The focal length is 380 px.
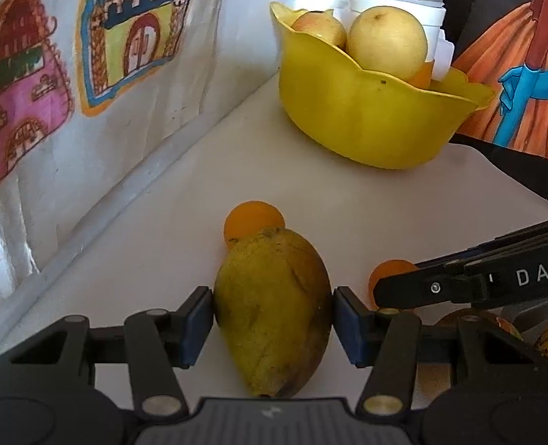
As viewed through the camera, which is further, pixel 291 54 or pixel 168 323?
pixel 291 54

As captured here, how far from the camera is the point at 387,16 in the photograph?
0.207 meters

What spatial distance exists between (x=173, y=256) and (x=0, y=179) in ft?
0.361

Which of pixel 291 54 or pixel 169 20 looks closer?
pixel 169 20

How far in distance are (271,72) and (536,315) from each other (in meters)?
0.349

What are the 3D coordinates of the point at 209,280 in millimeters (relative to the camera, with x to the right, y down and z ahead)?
(-33, 30, 192)

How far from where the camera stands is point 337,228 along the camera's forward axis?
25.3 centimetres

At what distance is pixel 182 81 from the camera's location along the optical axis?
0.210m

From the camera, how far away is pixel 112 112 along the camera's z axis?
5.86 inches

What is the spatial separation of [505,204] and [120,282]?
0.380 metres

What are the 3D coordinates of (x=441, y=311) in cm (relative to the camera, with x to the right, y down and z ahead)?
(10.7, 5.8, 22.0)

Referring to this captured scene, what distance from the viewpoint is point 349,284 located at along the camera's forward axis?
0.218 metres

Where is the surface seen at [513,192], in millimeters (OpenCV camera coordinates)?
(291, -33, 391)

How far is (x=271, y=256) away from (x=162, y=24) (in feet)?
0.391

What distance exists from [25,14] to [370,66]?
207 millimetres

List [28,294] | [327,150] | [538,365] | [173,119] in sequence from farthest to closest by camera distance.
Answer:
1. [327,150]
2. [173,119]
3. [28,294]
4. [538,365]

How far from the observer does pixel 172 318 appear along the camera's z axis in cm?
10.7

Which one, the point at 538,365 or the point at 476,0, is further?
the point at 476,0

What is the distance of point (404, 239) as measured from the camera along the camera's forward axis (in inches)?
10.38

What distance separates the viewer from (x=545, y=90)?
2.313ft

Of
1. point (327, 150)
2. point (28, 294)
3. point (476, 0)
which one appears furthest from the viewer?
point (476, 0)

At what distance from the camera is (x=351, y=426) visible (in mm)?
52

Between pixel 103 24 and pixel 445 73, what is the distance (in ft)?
1.085
